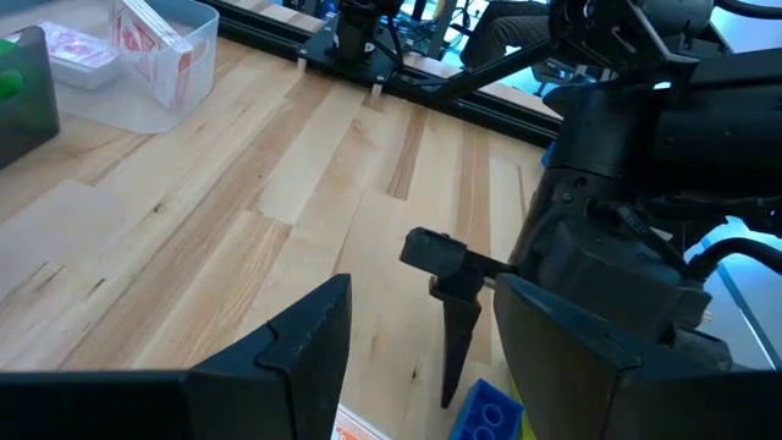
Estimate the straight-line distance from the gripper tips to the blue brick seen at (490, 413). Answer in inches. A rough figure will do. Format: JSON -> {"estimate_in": 7}
